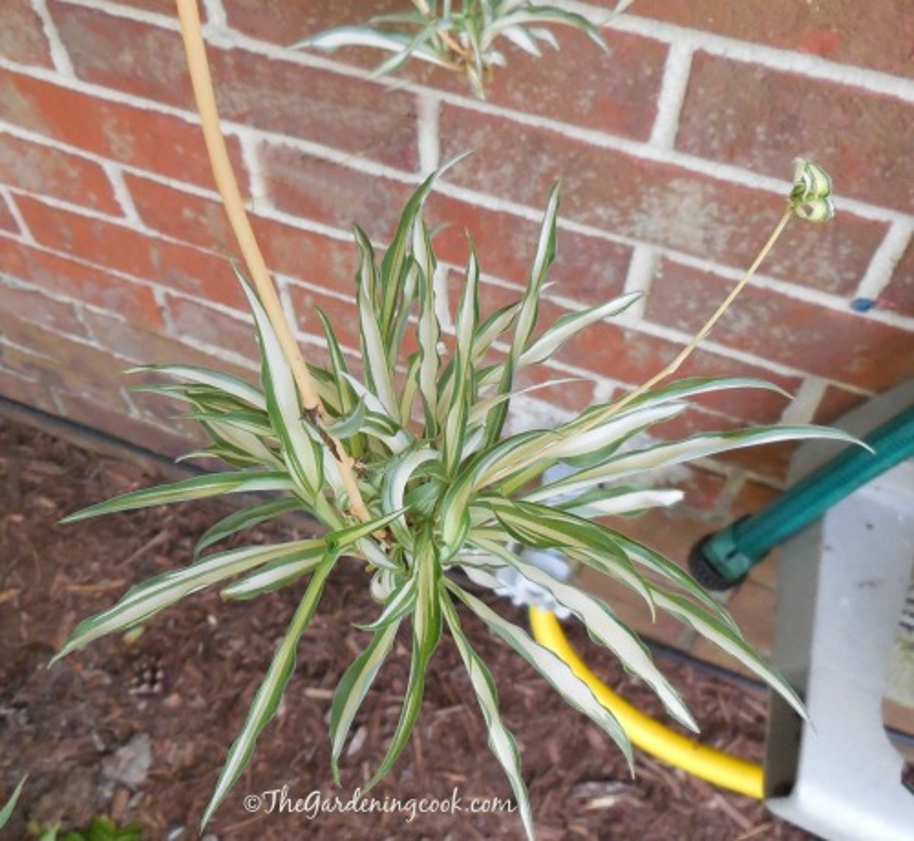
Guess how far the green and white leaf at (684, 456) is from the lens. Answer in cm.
Along the camera's viewing axis, the green and white leaf at (684, 456) is 53.3 centimetres out.
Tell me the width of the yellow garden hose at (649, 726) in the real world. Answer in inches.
The real-world width of the yellow garden hose at (649, 726) is close to 0.7 inches.
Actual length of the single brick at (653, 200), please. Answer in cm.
Measured along its longest side, the single brick at (653, 200) is about 17.6 centimetres.
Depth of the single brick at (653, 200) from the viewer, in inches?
The range from the camera to the single brick at (653, 200) is 21.3 inches.
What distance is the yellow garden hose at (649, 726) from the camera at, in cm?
The camera is separated from the yellow garden hose at (649, 726) by 74.5 centimetres.
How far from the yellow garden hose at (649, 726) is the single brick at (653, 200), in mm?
From the single brick at (653, 200) to the yellow garden hose at (649, 726) it is 326 millimetres.
